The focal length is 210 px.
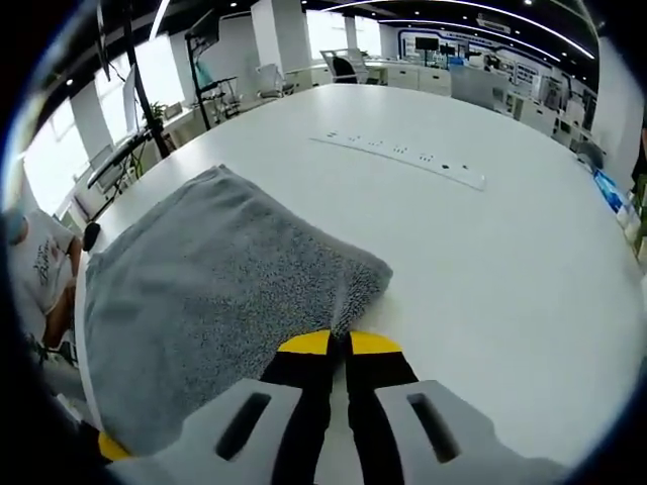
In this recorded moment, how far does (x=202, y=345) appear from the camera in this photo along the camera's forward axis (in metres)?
0.114

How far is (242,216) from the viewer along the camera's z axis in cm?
19.9

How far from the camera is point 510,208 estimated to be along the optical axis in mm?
187

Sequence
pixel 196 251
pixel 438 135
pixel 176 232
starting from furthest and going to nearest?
pixel 438 135 > pixel 176 232 > pixel 196 251

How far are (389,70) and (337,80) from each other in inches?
30.37

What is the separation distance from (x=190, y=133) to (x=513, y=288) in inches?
104.40

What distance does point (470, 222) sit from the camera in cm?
18.1

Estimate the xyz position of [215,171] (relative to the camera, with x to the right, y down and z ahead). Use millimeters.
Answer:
(-186, -100, 287)

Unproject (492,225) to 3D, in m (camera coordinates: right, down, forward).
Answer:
(0.163, -0.009, 0.175)

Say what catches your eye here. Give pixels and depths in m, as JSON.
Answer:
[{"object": "table", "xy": [505, 263], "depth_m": 0.145}, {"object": "towel", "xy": [213, 293], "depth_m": 0.142}, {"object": "long white power strip", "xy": [404, 157], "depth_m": 0.272}]

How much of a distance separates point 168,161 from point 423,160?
63.0 cm

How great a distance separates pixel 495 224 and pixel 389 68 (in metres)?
2.736

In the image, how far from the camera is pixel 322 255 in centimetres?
15.6

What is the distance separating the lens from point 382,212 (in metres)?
0.201

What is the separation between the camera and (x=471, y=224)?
17.9cm

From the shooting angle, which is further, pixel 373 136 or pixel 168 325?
pixel 373 136

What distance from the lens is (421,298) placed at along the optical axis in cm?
13.9

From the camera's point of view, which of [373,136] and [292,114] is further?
[292,114]
